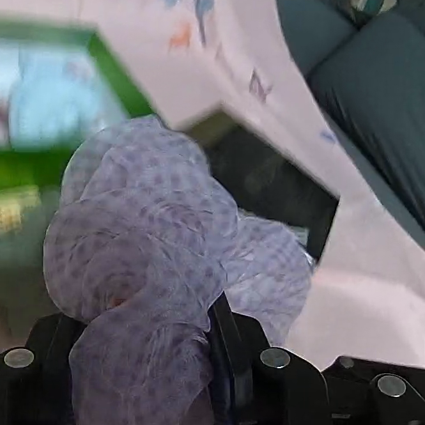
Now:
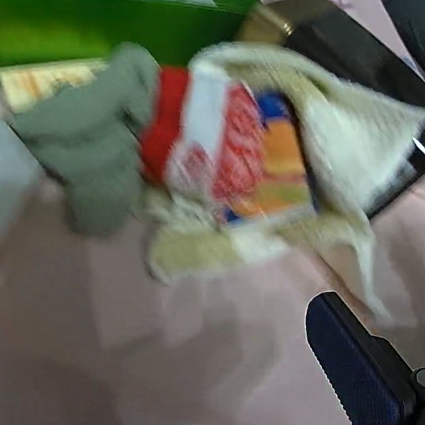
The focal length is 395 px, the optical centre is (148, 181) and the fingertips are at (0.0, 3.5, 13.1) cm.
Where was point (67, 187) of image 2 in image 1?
[6, 314]
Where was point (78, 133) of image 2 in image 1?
[12, 273]
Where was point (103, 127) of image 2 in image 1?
[31, 271]
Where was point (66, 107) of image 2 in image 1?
[1, 253]
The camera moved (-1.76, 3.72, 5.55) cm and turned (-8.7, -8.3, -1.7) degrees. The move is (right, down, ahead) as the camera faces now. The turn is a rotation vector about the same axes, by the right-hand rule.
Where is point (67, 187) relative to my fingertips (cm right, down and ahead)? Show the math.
In image 1: (6, 314)
Lens distortion: too large to triangulate
Depth ≈ 17.9 cm
Right of the camera = (x − centre x) × depth ÷ focal length = (67 − 148) × 17.9 ÷ 395 = -3.7 cm
Down from the camera = (y − centre y) × depth ÷ focal length = (187 − 181) × 17.9 ÷ 395 = 0.3 cm
Offset = (right, down, depth) − fingertips = (-3.7, 0.3, 17.9) − (0.0, 3.5, 13.1) = (-3.7, -3.2, 4.8) cm
Would the fingertips close on that exact spot? no
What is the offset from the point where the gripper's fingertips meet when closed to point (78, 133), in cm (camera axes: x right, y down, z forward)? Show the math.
In image 1: (12, 273)
Lens distortion: too large to triangulate
Depth ≈ 16.6 cm
Right of the camera = (x − centre x) × depth ÷ focal length = (78 − 148) × 16.6 ÷ 395 = -2.9 cm
Down from the camera = (y − centre y) × depth ÷ focal length = (133 − 181) × 16.6 ÷ 395 = -2.0 cm
Offset = (right, down, depth) − fingertips = (-2.9, -2.0, 16.6) − (0.0, 3.5, 13.1) = (-2.9, -5.5, 3.5) cm
Would the fingertips close on that exact spot? no
